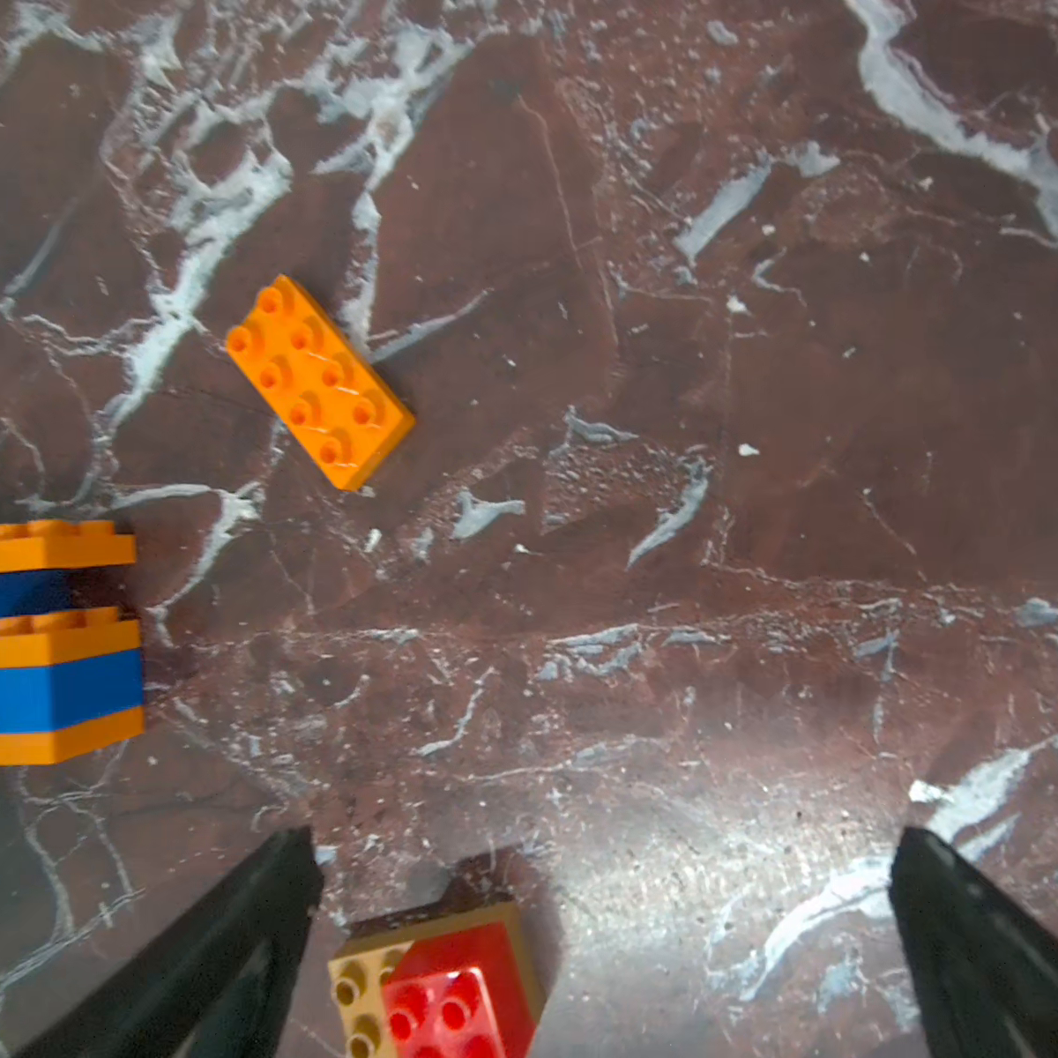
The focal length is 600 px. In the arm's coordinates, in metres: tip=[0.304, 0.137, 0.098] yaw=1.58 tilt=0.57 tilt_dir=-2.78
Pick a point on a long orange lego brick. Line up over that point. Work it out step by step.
Long orange lego brick: at (327, 394)
Spot straight below the gripper: (664, 721)
Error right in the picture ≈ -0.107 m
Error up in the picture ≈ 0.094 m
Picture right, in the arm's axes = (cos(yaw), sin(yaw)) = (cos(1.58), sin(1.58)) = (-0.009, 1.000)
Picture up, in the arm's axes = (-sin(yaw), cos(yaw)) = (-1.000, -0.009)
Move = error right * picture right + error up * picture up = -0.107 * (-0.009, 1.000) + 0.094 * (-1.000, -0.009) = (-0.093, -0.108) m
New position = tip + move = (0.304, 0.137) + (-0.093, -0.108) = (0.211, 0.029) m
Length of the move = sqrt((-0.093)^2 + (-0.108)^2) = 0.143 m
Already lined up (within 0.02 m)? 0.143 >= 0.02, so no
